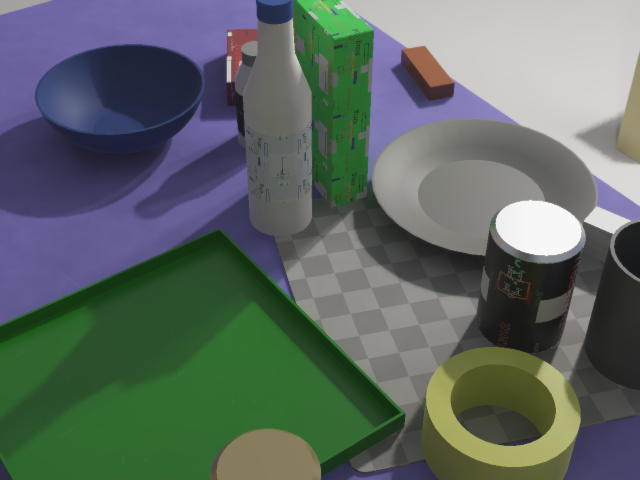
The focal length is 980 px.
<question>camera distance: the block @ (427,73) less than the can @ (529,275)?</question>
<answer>no</answer>
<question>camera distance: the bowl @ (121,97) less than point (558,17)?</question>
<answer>yes</answer>
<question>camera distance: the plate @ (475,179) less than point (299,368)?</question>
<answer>no</answer>
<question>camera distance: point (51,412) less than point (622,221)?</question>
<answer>yes</answer>
